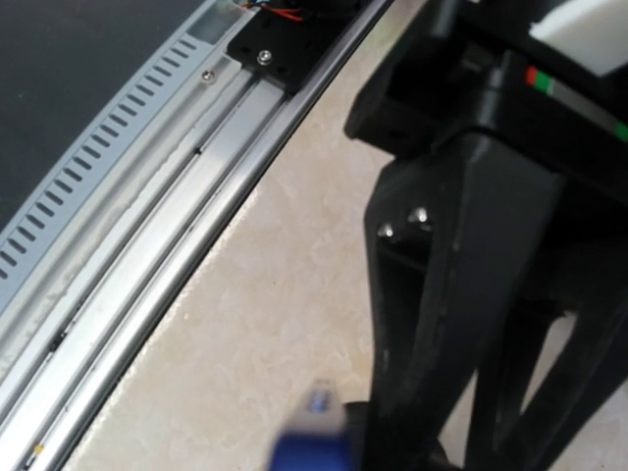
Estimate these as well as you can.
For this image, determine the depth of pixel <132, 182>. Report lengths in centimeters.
Pixel <132, 182> sits about 34.9 cm away.

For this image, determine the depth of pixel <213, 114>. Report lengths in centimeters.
Pixel <213, 114> sits about 37.3 cm away.

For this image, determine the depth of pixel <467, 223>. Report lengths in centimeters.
Pixel <467, 223> sits about 8.9 cm away.

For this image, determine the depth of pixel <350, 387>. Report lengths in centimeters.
Pixel <350, 387> sits about 31.8 cm away.

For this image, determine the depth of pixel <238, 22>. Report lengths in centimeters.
Pixel <238, 22> sits about 40.4 cm away.

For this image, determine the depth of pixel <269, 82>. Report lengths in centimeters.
Pixel <269, 82> sits about 38.6 cm away.

